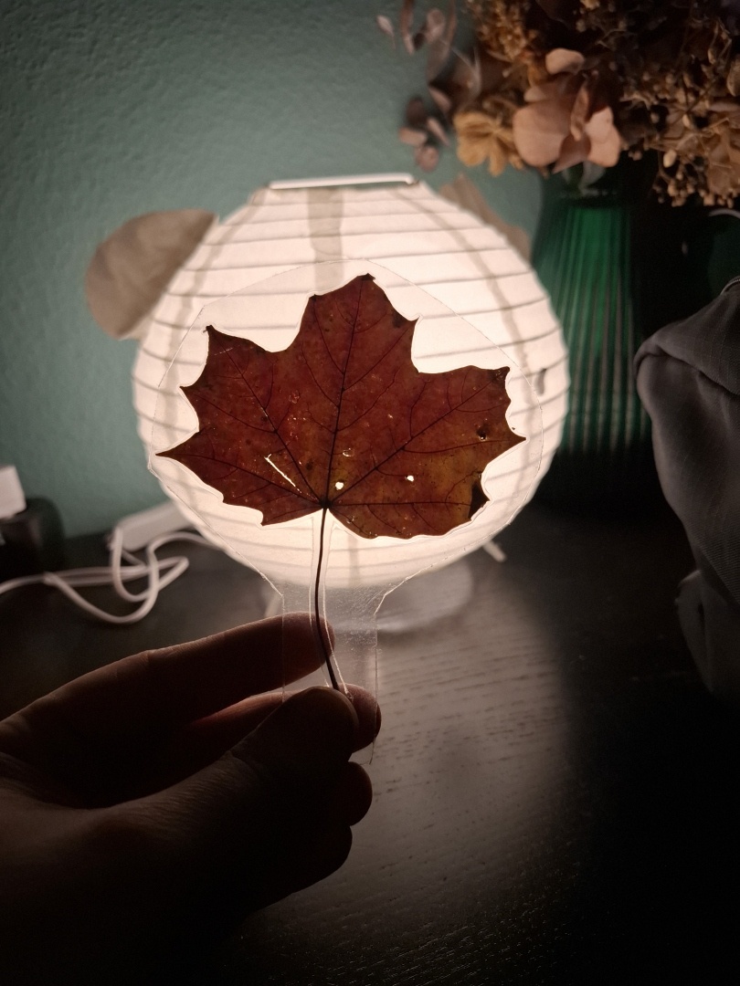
### What's the depth of the green glass vase at (x=606, y=324) in this frame (millimetres)? Roughly is fine. Format: JSON
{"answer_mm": 580}

### Give the depth of the laminated maple leaf at (x=345, y=422) relative to the camera. Answer in millimetres. Roughly is fine. Format: JSON
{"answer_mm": 330}

### How far off is point (x=159, y=77) from whoever took this picture (millimetres)? Roughly is fine. Format: JSON
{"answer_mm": 550}

### Which is the far one, point (x=266, y=806) or point (x=586, y=594)? Format: JSON
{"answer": "point (x=586, y=594)"}

### Find the depth of point (x=569, y=242). Answer in millimetres. Roughly is fine. Format: JSON
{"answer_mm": 581}

### Between the laminated maple leaf at (x=345, y=422) and the green glass vase at (x=606, y=324), what's the distance (millimetres)? Roughly is fine. Format: JSON
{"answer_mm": 305}

